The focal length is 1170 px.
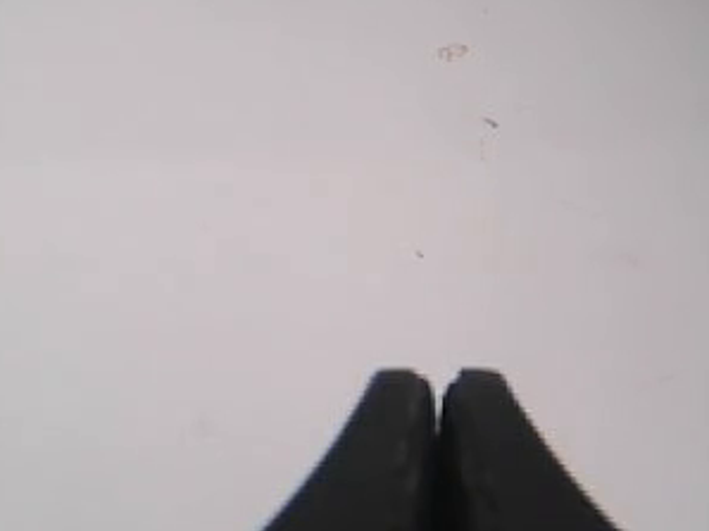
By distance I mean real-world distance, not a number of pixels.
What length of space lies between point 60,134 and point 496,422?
43.4 cm

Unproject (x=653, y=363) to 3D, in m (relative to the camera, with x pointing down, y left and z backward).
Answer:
(0.032, -0.100, -0.389)

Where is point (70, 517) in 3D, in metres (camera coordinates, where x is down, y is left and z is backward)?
(0.071, 0.081, -0.347)

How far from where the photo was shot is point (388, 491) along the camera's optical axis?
0.298 feet

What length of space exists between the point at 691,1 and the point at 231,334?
1.098 ft

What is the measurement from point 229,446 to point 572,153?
0.206 meters

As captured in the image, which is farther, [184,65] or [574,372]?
[184,65]

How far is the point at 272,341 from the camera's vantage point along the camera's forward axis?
0.402m

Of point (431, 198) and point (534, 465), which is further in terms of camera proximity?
point (431, 198)

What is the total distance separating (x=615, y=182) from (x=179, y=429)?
0.679ft

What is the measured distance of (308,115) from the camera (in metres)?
0.518

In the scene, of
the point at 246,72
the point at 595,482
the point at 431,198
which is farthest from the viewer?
the point at 246,72

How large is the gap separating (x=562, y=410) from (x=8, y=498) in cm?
16.8

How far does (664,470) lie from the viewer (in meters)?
0.353

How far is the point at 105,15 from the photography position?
598 millimetres

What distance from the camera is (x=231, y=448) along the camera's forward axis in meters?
0.366

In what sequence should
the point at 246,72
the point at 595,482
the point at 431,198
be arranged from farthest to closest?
the point at 246,72 > the point at 431,198 > the point at 595,482

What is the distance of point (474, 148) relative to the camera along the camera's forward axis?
494 mm

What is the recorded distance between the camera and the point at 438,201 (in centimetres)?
46.5

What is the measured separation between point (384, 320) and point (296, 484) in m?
0.077

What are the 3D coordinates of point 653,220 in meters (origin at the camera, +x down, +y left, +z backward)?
(-0.018, -0.116, -0.452)

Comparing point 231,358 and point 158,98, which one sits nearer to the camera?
point 231,358

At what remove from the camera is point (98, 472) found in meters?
0.360
